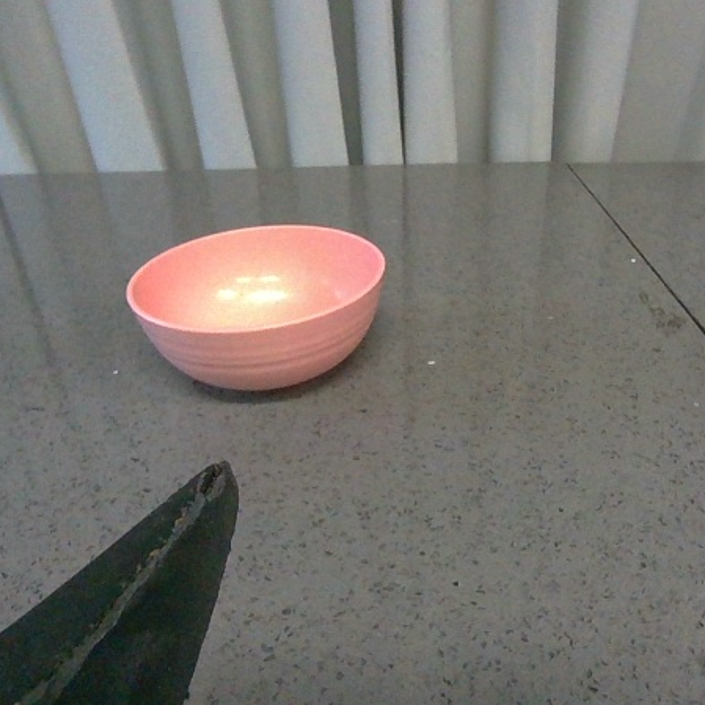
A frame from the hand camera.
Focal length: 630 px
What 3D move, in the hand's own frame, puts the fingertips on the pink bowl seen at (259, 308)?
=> Shift 11.0cm left, 11.3cm down and 27.4cm forward.
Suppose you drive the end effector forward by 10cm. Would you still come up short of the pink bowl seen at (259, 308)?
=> Yes.
